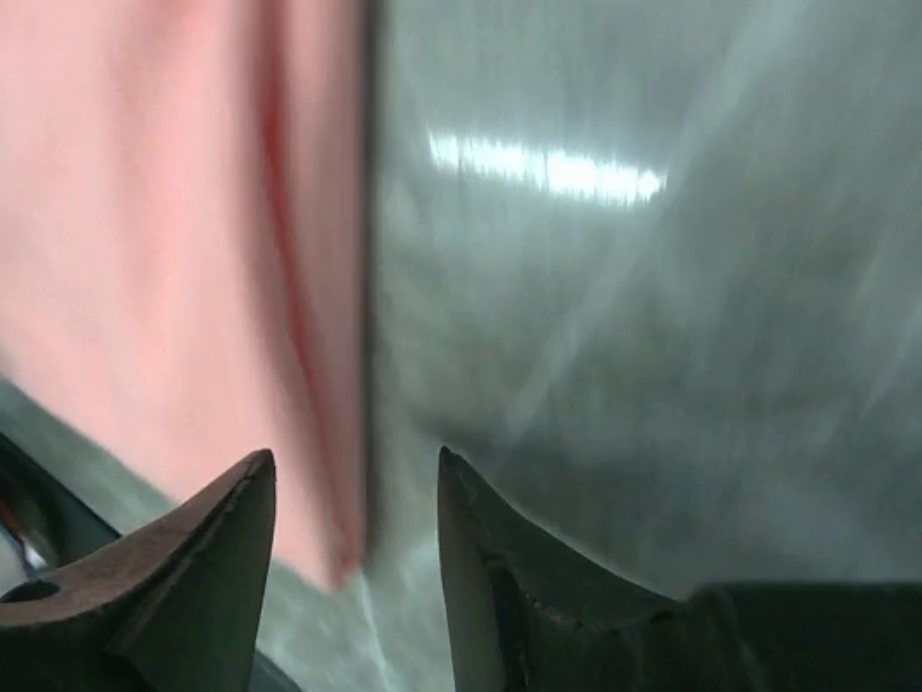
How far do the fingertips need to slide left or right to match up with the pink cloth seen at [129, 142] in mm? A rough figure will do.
Left 54 mm
